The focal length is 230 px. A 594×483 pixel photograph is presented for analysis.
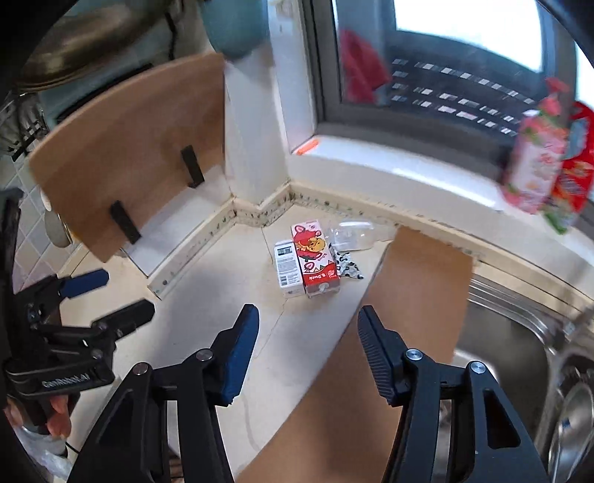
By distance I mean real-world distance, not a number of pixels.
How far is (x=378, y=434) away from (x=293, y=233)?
1.082 ft

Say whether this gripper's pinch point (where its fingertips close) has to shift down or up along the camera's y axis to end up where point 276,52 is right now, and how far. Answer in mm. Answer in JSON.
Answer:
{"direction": "up", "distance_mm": 388}

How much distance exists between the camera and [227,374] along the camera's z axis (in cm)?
6.3

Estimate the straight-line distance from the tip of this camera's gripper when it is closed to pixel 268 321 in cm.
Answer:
21.8

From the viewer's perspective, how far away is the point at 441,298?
31.0 centimetres

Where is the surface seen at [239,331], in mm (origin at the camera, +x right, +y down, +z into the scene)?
(-25, 31, 83)

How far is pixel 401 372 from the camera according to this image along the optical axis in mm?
67

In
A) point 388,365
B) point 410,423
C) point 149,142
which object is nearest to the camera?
point 410,423

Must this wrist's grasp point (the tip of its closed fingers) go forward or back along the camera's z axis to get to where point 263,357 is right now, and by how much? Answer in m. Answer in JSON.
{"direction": "forward", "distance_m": 0.163}

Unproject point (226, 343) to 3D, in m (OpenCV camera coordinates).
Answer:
(-0.028, 0.034, 0.076)

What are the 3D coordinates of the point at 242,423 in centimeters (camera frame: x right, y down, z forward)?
(-8.1, 22.7, 23.3)

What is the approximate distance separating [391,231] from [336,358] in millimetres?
241

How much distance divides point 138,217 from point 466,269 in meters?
0.558

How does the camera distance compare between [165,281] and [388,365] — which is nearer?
[388,365]

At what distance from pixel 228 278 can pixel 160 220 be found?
168mm

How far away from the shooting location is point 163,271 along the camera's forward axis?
0.373 meters

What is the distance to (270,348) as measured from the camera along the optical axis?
300 mm

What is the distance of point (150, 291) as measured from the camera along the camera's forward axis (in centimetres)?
36.7

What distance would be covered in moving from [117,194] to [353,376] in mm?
408

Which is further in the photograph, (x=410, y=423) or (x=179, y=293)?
(x=179, y=293)

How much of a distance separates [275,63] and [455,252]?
47.3 cm

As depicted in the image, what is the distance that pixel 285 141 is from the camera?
0.427 metres

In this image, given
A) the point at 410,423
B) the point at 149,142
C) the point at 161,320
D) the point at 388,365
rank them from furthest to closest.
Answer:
the point at 161,320 → the point at 149,142 → the point at 388,365 → the point at 410,423

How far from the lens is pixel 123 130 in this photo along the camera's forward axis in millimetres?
188

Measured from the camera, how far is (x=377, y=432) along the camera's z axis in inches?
8.29

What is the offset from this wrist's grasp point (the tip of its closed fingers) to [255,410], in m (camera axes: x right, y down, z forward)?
(-0.065, 0.174, 0.117)
